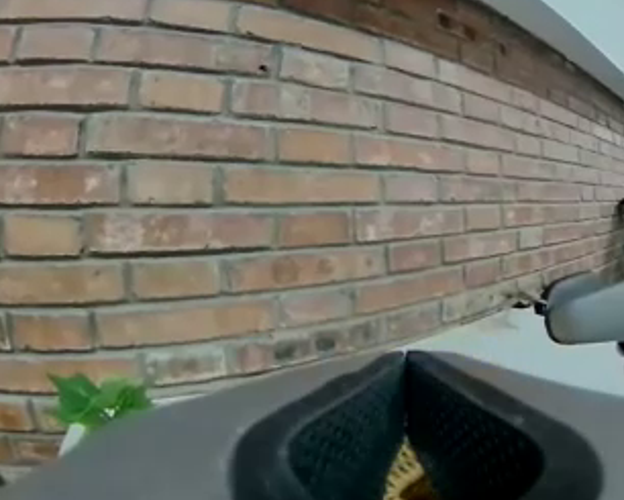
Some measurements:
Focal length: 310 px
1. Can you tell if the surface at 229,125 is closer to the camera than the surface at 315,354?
yep
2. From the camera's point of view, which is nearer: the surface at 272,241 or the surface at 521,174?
the surface at 272,241
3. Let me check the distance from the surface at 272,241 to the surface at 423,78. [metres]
about 0.379 m
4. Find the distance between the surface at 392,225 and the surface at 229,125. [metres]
about 0.282 m
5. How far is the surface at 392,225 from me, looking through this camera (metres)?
about 0.479 m
